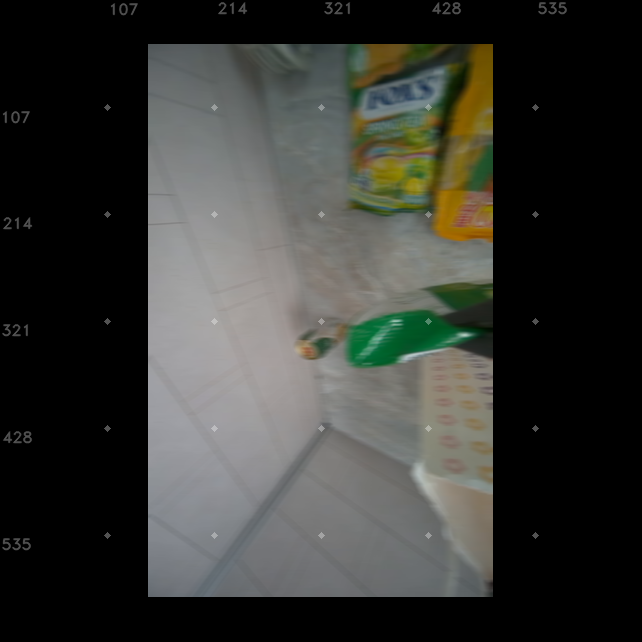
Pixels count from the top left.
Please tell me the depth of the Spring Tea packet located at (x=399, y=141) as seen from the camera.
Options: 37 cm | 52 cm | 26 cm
26 cm

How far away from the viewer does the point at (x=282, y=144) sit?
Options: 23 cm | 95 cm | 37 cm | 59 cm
37 cm

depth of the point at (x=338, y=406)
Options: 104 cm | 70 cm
70 cm

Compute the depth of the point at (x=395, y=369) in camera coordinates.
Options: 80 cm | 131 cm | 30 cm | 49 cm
49 cm

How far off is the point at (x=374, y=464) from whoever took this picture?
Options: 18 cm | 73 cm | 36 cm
73 cm

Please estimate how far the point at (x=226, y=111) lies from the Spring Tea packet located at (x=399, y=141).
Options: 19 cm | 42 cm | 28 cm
28 cm

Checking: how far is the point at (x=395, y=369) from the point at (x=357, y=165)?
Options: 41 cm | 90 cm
41 cm

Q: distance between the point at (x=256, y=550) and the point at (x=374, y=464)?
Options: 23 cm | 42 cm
42 cm

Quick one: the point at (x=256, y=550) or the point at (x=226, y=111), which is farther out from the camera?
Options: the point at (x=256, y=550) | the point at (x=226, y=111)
the point at (x=256, y=550)

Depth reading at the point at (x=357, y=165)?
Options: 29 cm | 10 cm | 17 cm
29 cm

